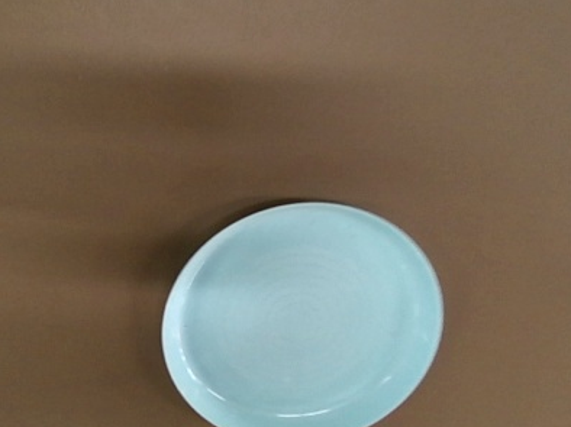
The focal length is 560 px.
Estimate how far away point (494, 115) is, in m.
0.333
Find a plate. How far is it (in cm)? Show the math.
Position in the image: (303, 314)
Edges: (163, 324), (441, 324)
Size in pixels = 441 − 163 = 278 px
Real size ≈ 18.5 cm
Depth = focal length × real size ÷ size in pixels = 560 × 18.5 ÷ 278 = 37.3 cm
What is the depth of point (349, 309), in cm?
38.2
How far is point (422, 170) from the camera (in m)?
0.346
